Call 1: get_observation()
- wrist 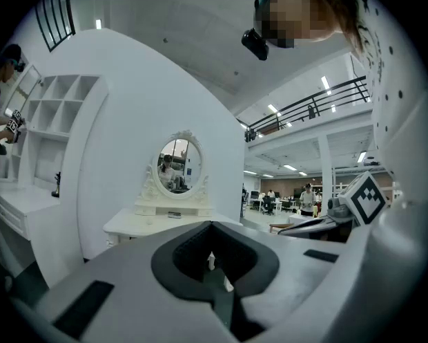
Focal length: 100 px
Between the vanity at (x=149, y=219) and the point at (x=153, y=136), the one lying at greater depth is the point at (x=153, y=136).
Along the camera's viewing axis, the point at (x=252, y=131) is 434 cm out.
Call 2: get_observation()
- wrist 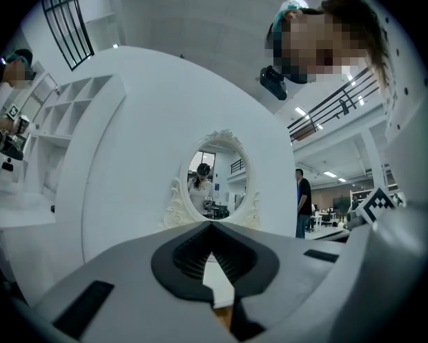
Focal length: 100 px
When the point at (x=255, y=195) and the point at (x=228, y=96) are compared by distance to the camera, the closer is the point at (x=255, y=195).
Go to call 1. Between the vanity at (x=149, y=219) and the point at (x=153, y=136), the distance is 76 cm.
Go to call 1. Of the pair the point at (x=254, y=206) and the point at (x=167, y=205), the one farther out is the point at (x=254, y=206).
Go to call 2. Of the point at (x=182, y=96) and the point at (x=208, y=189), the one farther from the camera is the point at (x=182, y=96).
